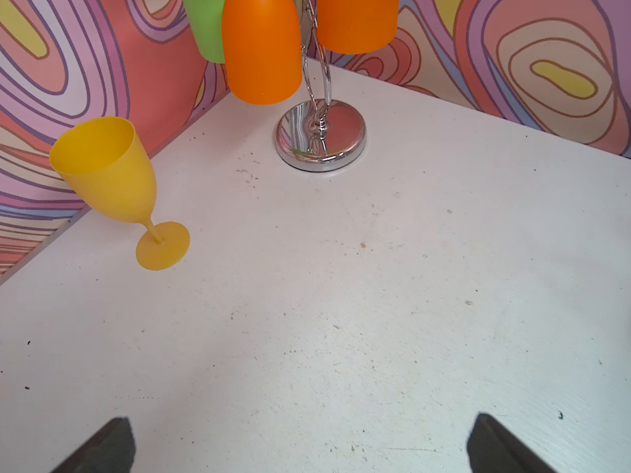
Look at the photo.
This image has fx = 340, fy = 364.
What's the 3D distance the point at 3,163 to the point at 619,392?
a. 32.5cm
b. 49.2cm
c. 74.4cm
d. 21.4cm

c.

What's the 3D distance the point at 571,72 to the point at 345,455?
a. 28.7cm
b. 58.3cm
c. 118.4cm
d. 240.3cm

b.

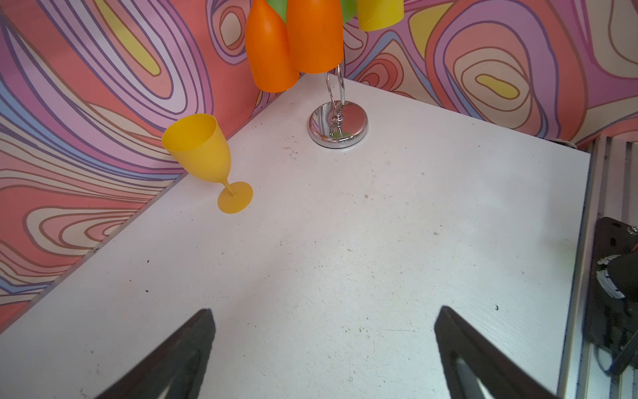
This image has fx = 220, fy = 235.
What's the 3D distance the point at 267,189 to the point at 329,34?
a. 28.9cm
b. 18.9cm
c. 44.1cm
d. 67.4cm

a.

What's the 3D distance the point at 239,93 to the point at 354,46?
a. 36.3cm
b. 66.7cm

a.

